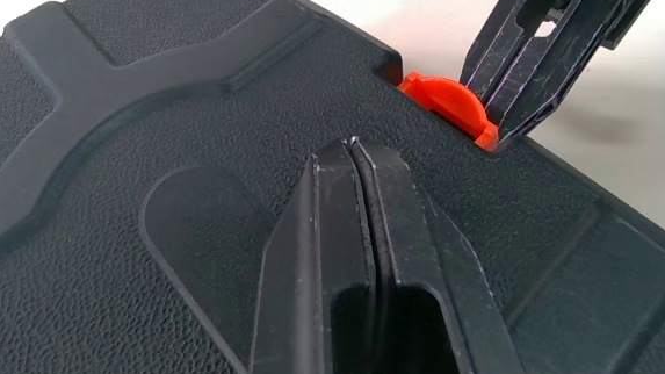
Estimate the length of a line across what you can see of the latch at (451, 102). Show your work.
True size ≈ 2.8 cm
Edge pixels: (409, 72), (497, 134)
Size in pixels = √((497 − 409)² + (134 − 72)²) = 108 px
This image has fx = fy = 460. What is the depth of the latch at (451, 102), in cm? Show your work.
Depth = focal length × true size ÷ size in pixels = 460 × 2.8 ÷ 108 = 11.9 cm
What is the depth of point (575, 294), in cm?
9.2
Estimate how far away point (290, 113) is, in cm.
12.1
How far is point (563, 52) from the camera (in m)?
0.128
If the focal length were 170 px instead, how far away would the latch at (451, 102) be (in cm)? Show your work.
Depth = focal length × true size ÷ size in pixels = 170 × 2.8 ÷ 108 = 4.4 cm
